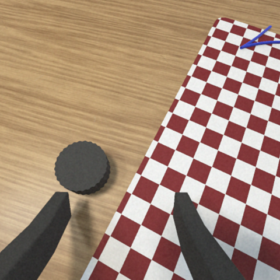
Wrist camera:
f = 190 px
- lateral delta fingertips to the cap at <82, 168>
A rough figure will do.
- Should be 1 inch left.
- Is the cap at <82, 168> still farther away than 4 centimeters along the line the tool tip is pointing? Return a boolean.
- False
